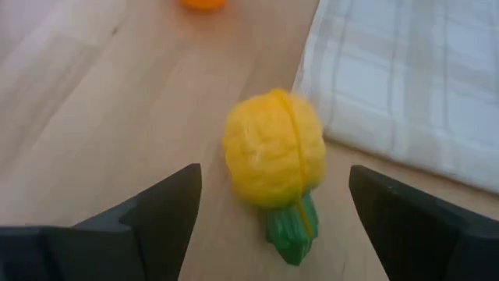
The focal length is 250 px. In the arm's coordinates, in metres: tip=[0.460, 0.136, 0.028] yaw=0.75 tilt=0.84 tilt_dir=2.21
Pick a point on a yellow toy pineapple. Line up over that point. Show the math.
Yellow toy pineapple: pixel (274, 153)
Spot straight below the gripper: (272, 181)
Error right in the picture ≈ 0.000 m
Error up in the picture ≈ 0.010 m
Picture right, in the arm's axes = (cos(yaw), sin(yaw)) = (cos(0.75), sin(0.75)) = (0.732, 0.682)
Picture up, in the arm's axes = (-sin(yaw), cos(yaw)) = (-0.682, 0.732)
Move = error right × picture right + error up × picture up = 0.000 × (0.732, 0.682) + 0.010 × (-0.682, 0.732) = (-0.007, 0.007) m
New position = tip + move = (0.460, 0.136) + (-0.007, 0.007) = (0.453, 0.143) m
Length of the move = √((-0.007)² + 0.007²) = 0.010 m
Lined up before the move (within 0.02 m)? 0.010 < 0.02, so yes
